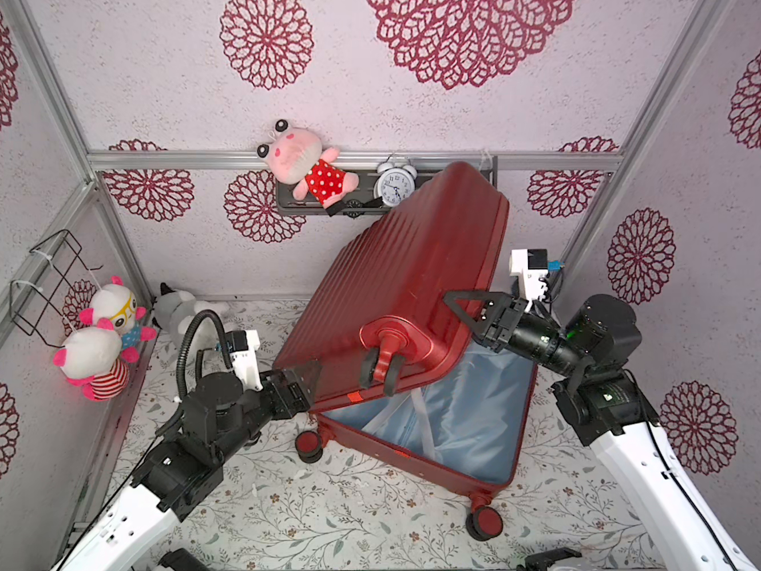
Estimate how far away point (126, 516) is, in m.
0.468
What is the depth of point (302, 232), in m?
1.116
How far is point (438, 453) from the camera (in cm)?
90.2
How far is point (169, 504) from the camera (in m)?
0.475
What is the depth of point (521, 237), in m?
1.123
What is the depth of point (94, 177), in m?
0.953
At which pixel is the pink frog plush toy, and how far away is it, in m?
(301, 161), 0.849 m
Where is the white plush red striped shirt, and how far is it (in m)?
(88, 357), 0.867 m
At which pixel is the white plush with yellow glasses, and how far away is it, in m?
(113, 307), 0.952 m
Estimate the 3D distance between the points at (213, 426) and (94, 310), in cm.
60.6
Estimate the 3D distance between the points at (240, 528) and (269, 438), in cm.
19.7
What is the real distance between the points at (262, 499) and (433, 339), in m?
0.524
